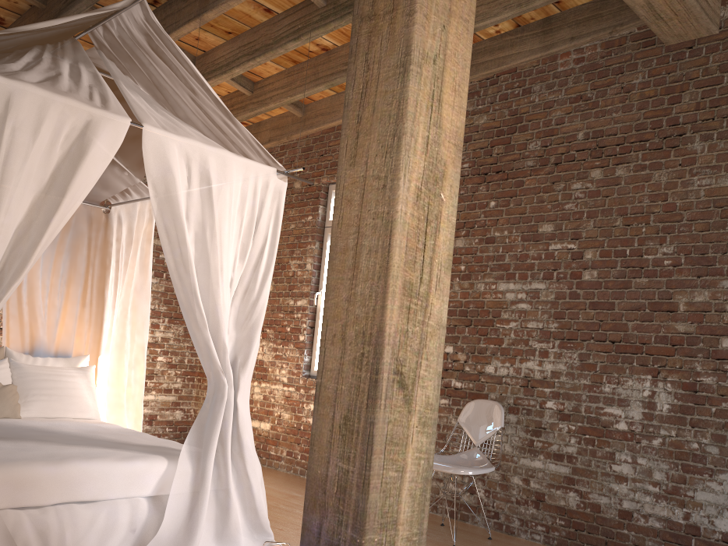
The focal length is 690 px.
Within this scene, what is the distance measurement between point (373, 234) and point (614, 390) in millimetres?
2690

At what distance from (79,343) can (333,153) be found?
2723 millimetres

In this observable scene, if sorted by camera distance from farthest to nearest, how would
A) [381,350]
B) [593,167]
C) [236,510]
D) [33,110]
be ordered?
[593,167] > [236,510] > [33,110] > [381,350]

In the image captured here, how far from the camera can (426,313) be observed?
6.96 ft

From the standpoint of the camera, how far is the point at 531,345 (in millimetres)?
4608

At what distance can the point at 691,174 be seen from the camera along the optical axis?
405cm

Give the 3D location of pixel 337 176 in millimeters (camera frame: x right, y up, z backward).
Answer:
(-84, 307, -2246)

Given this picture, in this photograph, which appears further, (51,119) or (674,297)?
(674,297)

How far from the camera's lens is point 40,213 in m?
3.02

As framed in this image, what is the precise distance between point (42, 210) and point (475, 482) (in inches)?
117

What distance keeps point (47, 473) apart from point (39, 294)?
2.32 metres

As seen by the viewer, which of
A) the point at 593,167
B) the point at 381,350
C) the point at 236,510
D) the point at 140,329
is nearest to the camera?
the point at 381,350

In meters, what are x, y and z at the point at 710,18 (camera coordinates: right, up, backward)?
(1.90, 1.40, -3.86)

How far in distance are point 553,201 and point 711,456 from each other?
6.28ft

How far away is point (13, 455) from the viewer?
10.6 feet

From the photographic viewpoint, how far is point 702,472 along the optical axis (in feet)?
12.1

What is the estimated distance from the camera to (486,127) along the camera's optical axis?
5.20 meters

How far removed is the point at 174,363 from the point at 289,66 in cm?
328

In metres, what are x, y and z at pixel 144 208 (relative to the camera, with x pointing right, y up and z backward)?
(-1.58, 0.46, -5.09)

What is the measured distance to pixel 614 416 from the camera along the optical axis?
13.5 feet

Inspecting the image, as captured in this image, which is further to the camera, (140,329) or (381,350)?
(140,329)

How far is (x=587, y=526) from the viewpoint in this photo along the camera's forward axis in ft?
13.5

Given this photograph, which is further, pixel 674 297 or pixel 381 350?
pixel 674 297
